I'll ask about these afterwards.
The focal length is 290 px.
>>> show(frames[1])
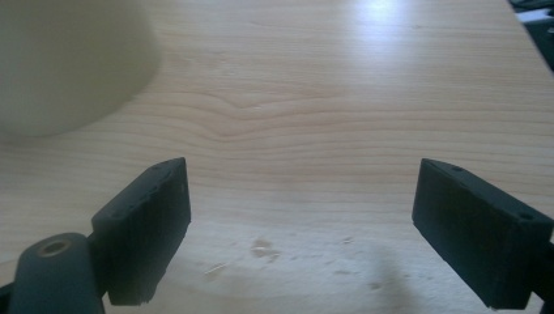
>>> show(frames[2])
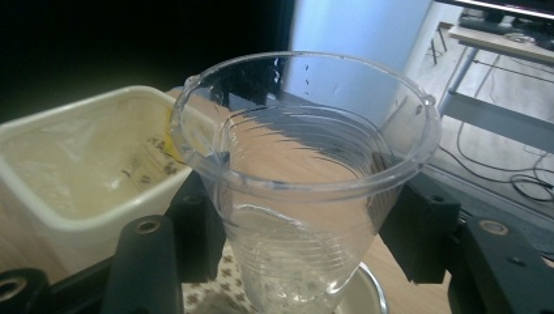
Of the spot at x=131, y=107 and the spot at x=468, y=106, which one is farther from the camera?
I'd go with the spot at x=468, y=106.

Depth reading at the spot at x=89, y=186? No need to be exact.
Close to 29cm.

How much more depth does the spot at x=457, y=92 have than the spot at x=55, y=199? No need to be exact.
by 145cm

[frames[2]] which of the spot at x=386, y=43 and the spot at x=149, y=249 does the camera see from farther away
The spot at x=386, y=43 is the farther one.

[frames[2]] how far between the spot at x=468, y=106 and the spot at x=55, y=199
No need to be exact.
Around 185cm.

